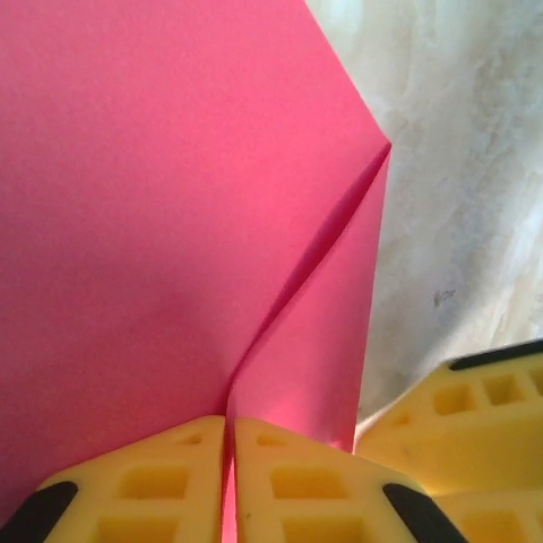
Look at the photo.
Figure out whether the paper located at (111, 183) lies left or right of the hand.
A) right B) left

B

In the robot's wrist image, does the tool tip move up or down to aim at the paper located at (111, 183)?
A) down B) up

B

